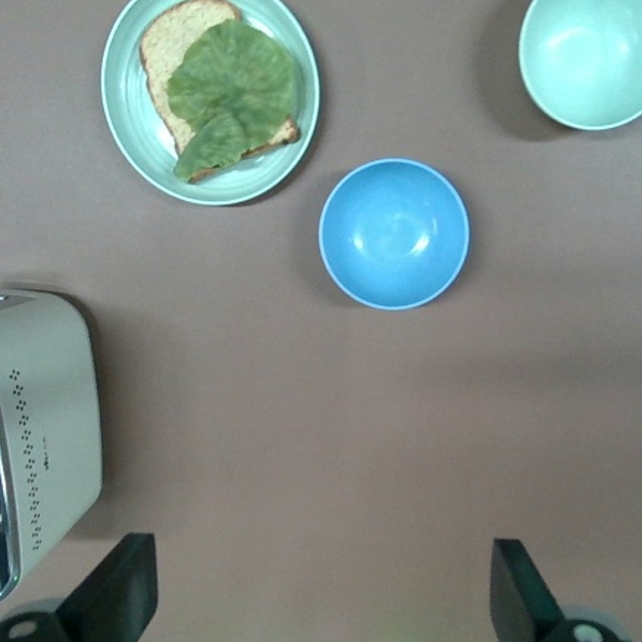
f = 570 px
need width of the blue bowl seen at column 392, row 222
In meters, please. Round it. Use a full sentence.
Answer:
The blue bowl seen at column 392, row 222 measures 0.14 meters across.
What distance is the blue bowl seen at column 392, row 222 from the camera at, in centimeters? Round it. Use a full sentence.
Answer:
Relative to the camera, the blue bowl seen at column 392, row 222 sits at a depth of 55 centimeters.
